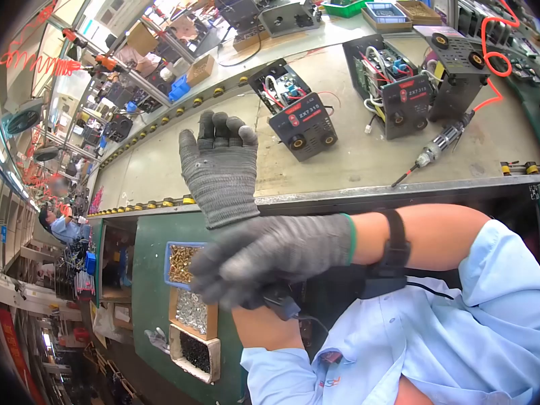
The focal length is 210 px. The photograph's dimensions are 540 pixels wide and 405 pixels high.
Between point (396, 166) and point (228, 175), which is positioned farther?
point (396, 166)

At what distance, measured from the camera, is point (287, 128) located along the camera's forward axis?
40.4 cm

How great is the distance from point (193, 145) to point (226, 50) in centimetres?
111.6

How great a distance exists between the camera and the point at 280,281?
0.742ft

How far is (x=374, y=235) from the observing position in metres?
0.20

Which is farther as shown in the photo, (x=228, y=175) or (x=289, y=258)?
(x=228, y=175)

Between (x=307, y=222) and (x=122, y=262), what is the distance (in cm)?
184.7

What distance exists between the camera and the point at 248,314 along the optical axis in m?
0.25

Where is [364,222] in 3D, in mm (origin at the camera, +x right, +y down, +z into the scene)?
(101, 21, 205)

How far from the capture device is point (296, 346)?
0.27 metres

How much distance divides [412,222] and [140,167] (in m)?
1.40

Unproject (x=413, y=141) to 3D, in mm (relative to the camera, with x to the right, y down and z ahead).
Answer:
(340, -148, 392)

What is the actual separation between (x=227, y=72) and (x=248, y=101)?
0.29 meters

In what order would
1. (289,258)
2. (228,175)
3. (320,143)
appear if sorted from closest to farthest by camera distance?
(289,258), (228,175), (320,143)

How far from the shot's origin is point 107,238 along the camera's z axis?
78.67 inches

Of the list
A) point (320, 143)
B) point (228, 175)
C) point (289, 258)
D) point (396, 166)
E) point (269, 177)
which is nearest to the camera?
point (289, 258)

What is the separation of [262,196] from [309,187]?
0.13 m

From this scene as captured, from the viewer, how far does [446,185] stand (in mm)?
325

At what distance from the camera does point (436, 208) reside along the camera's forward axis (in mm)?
190

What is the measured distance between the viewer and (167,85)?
1.03 metres

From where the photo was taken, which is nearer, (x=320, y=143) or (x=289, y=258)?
(x=289, y=258)

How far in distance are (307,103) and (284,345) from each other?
1.400 feet

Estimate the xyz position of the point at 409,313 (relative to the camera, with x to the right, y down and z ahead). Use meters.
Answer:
(0.213, 0.173, 0.231)
